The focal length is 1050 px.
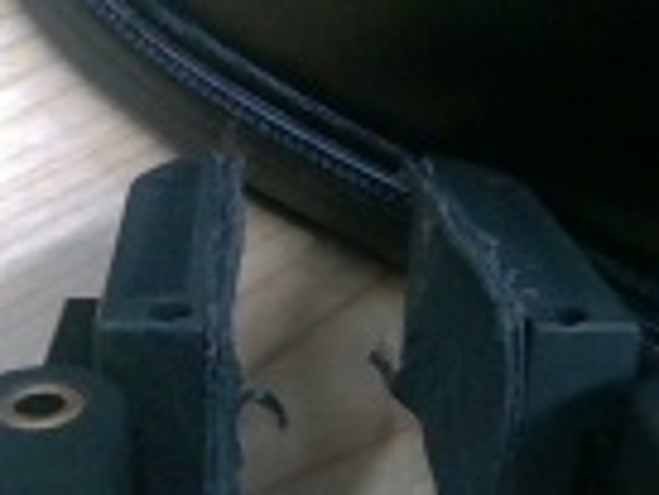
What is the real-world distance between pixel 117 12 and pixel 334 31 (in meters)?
0.027

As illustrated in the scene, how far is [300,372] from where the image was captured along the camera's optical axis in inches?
4.84

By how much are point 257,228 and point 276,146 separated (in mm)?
12

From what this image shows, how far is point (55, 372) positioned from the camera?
0.073 meters

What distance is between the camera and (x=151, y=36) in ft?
0.362

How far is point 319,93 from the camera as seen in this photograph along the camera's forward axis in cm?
10.6

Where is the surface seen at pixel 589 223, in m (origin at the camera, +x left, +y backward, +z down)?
(-0.023, -0.098, -0.002)

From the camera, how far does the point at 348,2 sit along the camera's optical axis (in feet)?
0.315

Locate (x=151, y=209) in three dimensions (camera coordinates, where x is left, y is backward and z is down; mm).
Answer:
(15, -89, -3)

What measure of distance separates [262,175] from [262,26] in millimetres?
17

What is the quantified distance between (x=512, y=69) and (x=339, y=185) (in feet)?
0.072

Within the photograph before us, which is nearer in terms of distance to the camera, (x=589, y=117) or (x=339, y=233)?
(x=589, y=117)

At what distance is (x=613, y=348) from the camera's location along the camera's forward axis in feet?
0.251

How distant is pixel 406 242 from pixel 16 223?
0.157 ft

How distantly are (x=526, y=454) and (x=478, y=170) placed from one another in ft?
0.099

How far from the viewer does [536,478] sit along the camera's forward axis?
0.080 m

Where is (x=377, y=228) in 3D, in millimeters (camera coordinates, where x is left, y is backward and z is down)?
(-5, -108, -2)

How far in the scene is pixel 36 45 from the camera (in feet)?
0.436

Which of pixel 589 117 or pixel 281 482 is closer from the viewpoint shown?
pixel 589 117

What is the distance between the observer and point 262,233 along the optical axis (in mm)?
116
